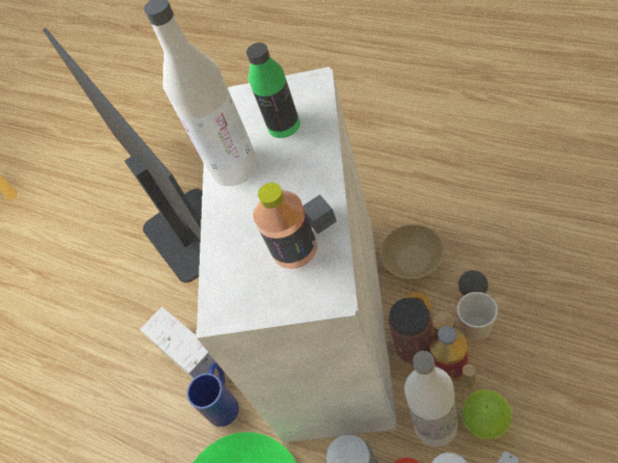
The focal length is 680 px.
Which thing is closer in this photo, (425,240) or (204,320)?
(204,320)

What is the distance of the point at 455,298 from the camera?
4.437 feet

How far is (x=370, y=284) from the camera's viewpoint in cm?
115.1

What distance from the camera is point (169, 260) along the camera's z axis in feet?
5.050

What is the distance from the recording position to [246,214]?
97.5 cm

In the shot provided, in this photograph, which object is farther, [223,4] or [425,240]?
[223,4]

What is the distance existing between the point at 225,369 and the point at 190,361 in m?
0.333

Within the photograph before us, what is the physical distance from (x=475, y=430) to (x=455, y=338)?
158 mm

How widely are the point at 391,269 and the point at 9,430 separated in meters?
0.857

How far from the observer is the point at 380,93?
169.5 cm

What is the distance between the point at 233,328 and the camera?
878mm

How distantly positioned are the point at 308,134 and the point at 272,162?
0.232ft

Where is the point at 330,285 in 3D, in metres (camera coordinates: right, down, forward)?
(0.028, 0.070, 0.882)

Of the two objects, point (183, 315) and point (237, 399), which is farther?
point (183, 315)

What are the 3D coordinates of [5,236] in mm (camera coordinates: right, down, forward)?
(-763, 13, 1702)

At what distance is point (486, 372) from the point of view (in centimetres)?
125.9

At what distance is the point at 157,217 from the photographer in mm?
1617
